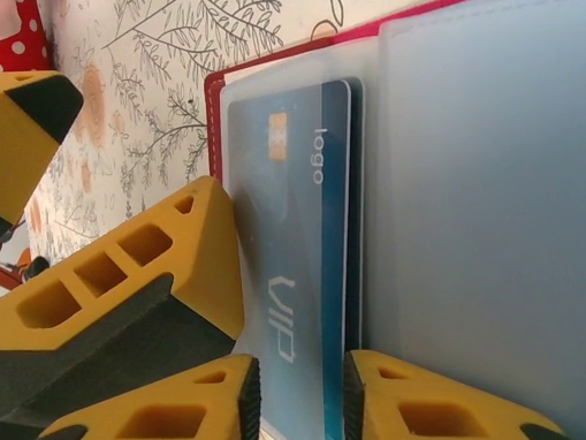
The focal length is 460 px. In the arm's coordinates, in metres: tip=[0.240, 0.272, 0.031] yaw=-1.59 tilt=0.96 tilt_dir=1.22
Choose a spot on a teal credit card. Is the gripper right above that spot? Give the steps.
Teal credit card: pixel (298, 224)
Going straight down, the gripper lands at: (341, 359)
Error right in the image: about -0.016 m
Error up in the image: about 0.028 m
Image right, in the arm's axes = (cos(yaw), sin(yaw)) = (cos(-1.59), sin(-1.59)) = (-0.019, -1.000)
Image up, in the arm's axes = (-sin(yaw), cos(yaw)) = (1.000, -0.019)
Move = error right * image right + error up * image up = -0.016 * (-0.019, -1.000) + 0.028 * (1.000, -0.019) = (0.028, 0.015) m
Target = tip + move = (0.240, 0.272) + (0.028, 0.015) = (0.268, 0.287) m
Length of the move = sqrt(0.028^2 + 0.015^2) = 0.032 m
Lined up (within 0.02 m)? 0.032 >= 0.02, so no
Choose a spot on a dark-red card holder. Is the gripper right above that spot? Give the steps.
Dark-red card holder: pixel (276, 55)
Going straight down, the gripper lands at: (341, 359)
Error right in the image: about -0.033 m
Error up in the image: about 0.068 m
Image right, in the arm's axes = (cos(yaw), sin(yaw)) = (cos(-1.59), sin(-1.59)) = (-0.019, -1.000)
Image up, in the arm's axes = (-sin(yaw), cos(yaw)) = (1.000, -0.019)
Move = error right * image right + error up * image up = -0.033 * (-0.019, -1.000) + 0.068 * (1.000, -0.019) = (0.069, 0.032) m
Target = tip + move = (0.240, 0.272) + (0.069, 0.032) = (0.309, 0.304) m
Length of the move = sqrt(0.069^2 + 0.032^2) = 0.076 m
Lined up (within 0.02 m)? 0.076 >= 0.02, so no
